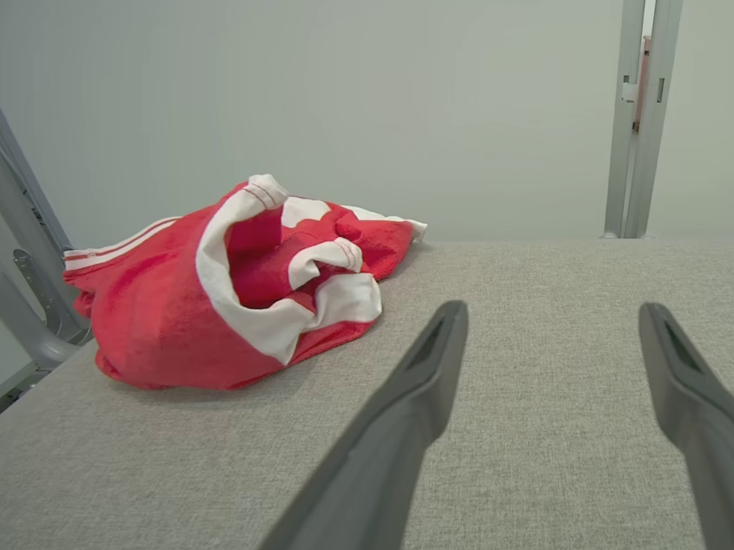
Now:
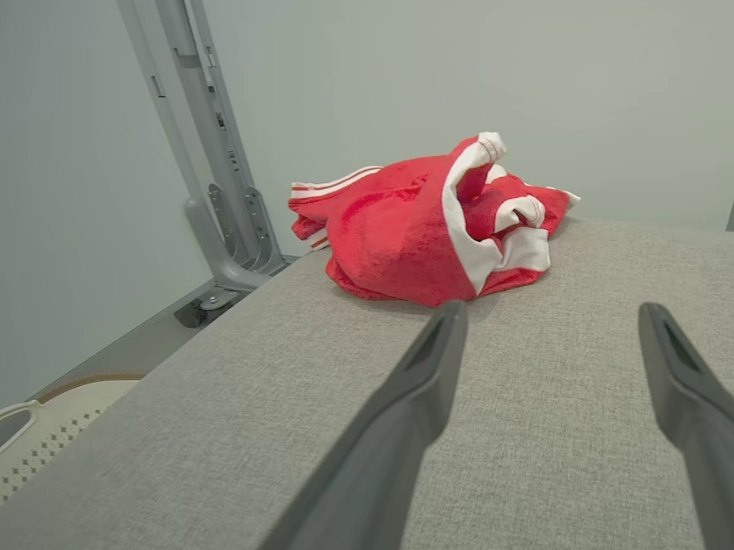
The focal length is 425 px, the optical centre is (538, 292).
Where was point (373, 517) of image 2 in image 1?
on the gripper
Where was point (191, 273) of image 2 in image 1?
[3, 360]
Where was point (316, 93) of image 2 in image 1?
[130, 130]
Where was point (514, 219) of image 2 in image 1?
[313, 272]
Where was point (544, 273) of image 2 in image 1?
[374, 322]
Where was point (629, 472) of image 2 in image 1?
out of view
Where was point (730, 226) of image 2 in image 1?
[606, 227]
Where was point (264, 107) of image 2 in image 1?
[69, 152]
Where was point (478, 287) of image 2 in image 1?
[284, 356]
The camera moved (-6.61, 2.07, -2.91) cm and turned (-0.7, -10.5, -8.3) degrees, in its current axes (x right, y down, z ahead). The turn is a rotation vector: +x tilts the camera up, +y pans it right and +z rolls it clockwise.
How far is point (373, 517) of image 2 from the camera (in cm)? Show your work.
In image 1: it moves with the camera, so can't triangulate
Depth ≈ 6.0 cm
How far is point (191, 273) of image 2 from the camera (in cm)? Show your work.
In image 1: (3, 360)
Lens distortion: too large to triangulate
Depth ≈ 79.6 cm
